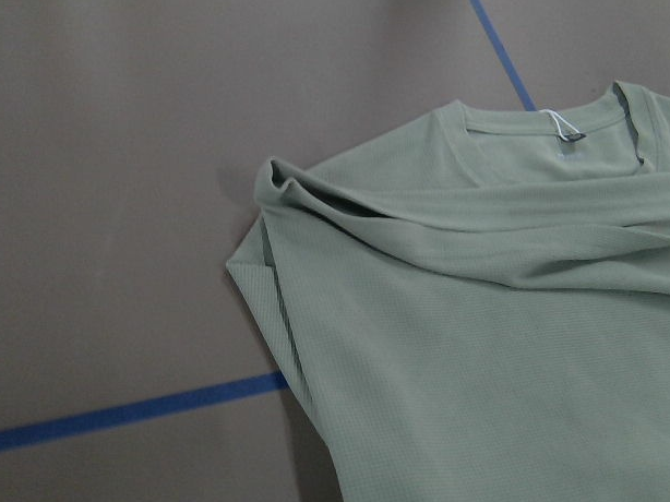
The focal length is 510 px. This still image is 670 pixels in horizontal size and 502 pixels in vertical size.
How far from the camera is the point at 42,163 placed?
0.998 ft

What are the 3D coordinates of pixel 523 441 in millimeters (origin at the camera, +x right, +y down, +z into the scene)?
(107, 108, 288)

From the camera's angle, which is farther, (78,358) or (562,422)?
(562,422)

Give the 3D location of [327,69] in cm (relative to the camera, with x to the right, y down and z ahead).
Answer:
(-0.5, -13.8, 38.5)

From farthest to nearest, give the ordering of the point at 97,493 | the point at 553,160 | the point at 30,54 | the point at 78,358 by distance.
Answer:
the point at 553,160, the point at 30,54, the point at 78,358, the point at 97,493

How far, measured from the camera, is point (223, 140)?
337 mm

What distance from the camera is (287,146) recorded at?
345mm

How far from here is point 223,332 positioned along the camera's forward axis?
0.281 metres

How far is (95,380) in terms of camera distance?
25.7 cm

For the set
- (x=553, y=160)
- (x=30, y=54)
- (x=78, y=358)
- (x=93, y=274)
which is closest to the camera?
(x=78, y=358)

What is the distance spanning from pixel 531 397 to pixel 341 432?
0.386 ft

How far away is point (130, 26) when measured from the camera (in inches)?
14.34

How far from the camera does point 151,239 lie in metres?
0.297

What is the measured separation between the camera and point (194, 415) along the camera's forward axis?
259mm

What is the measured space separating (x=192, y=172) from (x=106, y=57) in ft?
0.361

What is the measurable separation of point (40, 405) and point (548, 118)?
400 mm

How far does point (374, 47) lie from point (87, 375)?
1.026ft

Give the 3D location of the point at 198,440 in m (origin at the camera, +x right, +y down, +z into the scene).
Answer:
(-0.069, 0.095, 0.254)

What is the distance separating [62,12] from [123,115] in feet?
0.330

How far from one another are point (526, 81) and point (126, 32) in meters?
0.316

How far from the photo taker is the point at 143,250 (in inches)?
11.52

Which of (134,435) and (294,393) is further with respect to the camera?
(294,393)

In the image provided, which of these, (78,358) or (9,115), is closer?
(78,358)
